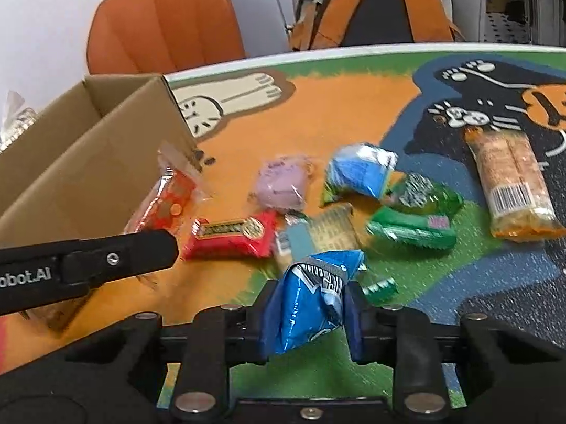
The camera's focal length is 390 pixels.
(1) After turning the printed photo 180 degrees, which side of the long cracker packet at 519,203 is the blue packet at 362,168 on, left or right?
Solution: Right.
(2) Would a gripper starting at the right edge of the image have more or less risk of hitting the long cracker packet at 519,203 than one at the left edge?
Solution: More.
